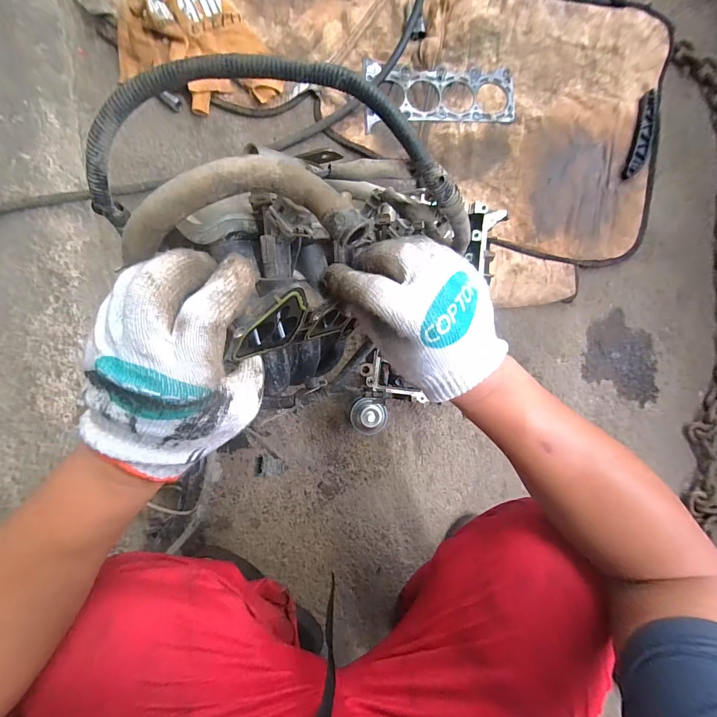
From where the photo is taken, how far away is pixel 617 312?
0.748 m

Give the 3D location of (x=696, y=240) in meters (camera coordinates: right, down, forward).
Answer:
(0.772, -0.269, 0.782)

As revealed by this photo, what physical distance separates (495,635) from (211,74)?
1.534 ft

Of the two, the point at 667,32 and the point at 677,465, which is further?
the point at 667,32

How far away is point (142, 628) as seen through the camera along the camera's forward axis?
27.7 centimetres

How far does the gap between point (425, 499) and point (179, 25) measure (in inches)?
40.59

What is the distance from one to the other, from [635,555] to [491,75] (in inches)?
36.23

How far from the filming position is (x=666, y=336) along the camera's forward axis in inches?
29.42

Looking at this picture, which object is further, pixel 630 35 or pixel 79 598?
pixel 630 35

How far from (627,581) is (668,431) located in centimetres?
64.0

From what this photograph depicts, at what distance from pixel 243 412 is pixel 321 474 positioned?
0.466m

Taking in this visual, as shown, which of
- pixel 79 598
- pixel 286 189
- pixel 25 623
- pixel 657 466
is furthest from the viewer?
pixel 657 466

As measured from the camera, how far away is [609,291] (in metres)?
0.751

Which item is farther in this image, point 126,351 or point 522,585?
point 522,585

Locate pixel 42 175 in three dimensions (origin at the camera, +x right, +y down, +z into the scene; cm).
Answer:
(-56.8, -33.0, 61.5)

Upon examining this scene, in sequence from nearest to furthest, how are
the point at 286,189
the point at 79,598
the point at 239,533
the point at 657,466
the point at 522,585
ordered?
the point at 286,189
the point at 79,598
the point at 522,585
the point at 239,533
the point at 657,466

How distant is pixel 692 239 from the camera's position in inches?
30.64

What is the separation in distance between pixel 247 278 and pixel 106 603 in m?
0.287

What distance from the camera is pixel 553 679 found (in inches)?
11.44

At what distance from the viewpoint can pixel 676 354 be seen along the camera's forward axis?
740 millimetres

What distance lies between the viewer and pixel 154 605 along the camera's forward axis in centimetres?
29.1

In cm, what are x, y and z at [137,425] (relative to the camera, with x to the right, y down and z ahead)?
(-12.7, 3.9, 19.6)

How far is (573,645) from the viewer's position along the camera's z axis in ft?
0.940
